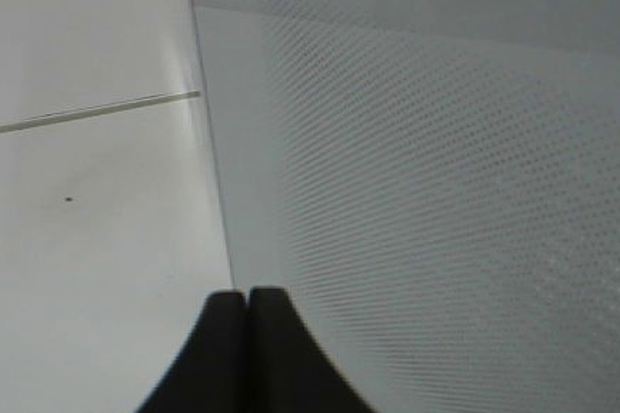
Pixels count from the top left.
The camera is 0.293 metres above the table.
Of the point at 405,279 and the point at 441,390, the point at 405,279 is higher.
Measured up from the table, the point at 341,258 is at 0.102 metres.
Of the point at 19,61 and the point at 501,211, the point at 501,211 is higher.
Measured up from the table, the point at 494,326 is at 0.123 metres.
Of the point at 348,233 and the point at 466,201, the point at 466,201 is higher.
